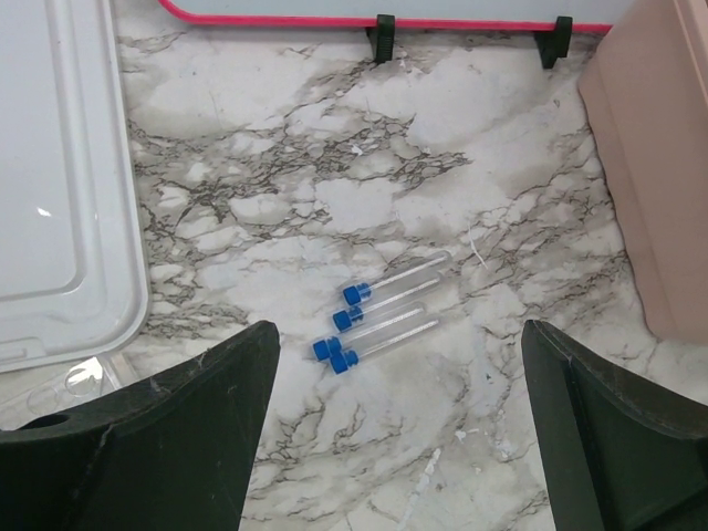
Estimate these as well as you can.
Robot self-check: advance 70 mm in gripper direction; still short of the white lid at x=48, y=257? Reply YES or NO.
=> YES
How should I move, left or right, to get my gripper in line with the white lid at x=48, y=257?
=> left
